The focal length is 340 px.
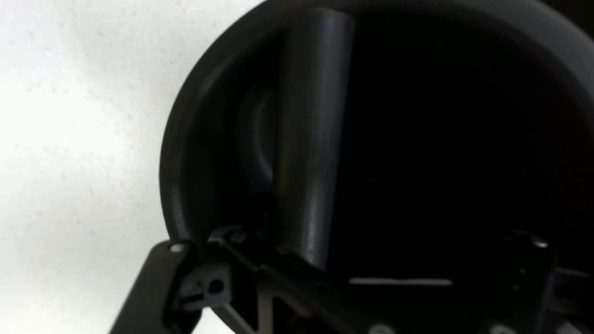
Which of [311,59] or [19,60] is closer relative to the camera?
[311,59]

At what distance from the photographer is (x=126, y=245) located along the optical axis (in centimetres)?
31.4

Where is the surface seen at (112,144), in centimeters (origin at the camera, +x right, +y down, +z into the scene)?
(-15.4, -1.9, 28.2)

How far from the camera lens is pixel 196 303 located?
0.11m

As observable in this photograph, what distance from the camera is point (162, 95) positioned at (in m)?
0.27

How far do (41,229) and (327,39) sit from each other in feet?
1.06

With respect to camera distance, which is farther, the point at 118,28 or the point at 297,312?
the point at 118,28

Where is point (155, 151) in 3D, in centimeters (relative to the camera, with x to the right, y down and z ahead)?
(-12.0, -1.4, 28.5)

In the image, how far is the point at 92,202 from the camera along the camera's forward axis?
29.9 centimetres

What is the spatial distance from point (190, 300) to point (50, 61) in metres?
0.25

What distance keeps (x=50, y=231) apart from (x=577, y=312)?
14.64 inches

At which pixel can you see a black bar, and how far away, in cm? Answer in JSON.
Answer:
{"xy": [312, 138], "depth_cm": 12.6}

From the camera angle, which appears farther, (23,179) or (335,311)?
(23,179)

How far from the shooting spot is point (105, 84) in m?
0.27

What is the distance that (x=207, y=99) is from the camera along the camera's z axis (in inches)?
5.47

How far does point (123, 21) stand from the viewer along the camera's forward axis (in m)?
0.25

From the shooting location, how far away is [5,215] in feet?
0.99

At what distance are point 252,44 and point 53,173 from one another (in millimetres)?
258
